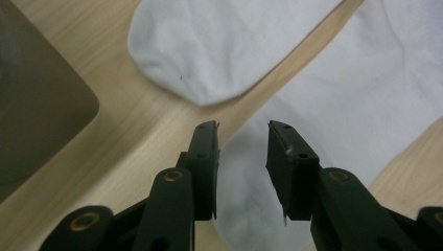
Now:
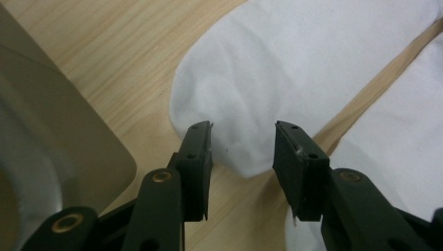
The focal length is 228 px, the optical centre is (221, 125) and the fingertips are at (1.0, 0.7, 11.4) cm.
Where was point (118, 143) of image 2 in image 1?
[82, 82]
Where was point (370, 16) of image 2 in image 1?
out of view
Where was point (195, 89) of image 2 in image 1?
[155, 30]
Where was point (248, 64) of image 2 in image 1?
[204, 6]
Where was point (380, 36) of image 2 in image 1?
out of view
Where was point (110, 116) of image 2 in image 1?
[74, 57]
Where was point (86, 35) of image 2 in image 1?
out of view
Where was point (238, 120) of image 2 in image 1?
[195, 58]
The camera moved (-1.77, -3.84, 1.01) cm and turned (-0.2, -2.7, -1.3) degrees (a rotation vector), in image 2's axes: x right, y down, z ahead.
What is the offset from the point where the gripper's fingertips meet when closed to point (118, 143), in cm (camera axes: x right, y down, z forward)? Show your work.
Match in image 1: (82, 82)
Lens distortion: small
Corrected for the turn = (82, 82) rotated by (0.2, 2.7, 1.3) degrees = (97, 79)
Shift in y = 79 - 143 = -64 px
Pixels from centre = 79 - 125 = -46 px
Depth = (focal length · move down - pixels from centre · move ahead) / shift = (228 · (-3.84) - (-46) · 1.01) / (-64) = (-875.52 - (-46.46)) / (-64) = -829.06 / (-64) = 13.0 cm
Right of the camera = (x - centre x) · depth / focal length = (118 - 221) · 13.0 / 228 = -5.9 cm
Down from the camera = (y - centre y) · depth / focal length = (143 - 125) · 13.0 / 228 = 1.0 cm
From the fingertips = (right, down, depth) - fingertips = (-5.9, 1.0, 13.0) - (1.0, 0.7, 11.4) = (-6.9, 0.3, 1.6) cm
Would closing now pinch that exact spot? no
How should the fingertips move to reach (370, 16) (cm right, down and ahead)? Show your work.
Match in image 1: out of view, so can't triangulate
Depth by eye ≈ 13.6 cm
Right of the camera = (x - centre x) · depth / focal length = (370 - 221) · 13.6 / 228 = 8.9 cm
Down from the camera = (y - centre y) · depth / focal length = (16 - 125) · 13.6 / 228 = -6.5 cm
From the fingertips = (right, down, depth) - fingertips = (8.9, -6.5, 13.6) - (1.0, 0.7, 11.4) = (7.9, -7.2, 2.2) cm
Would closing now pinch that exact spot? no
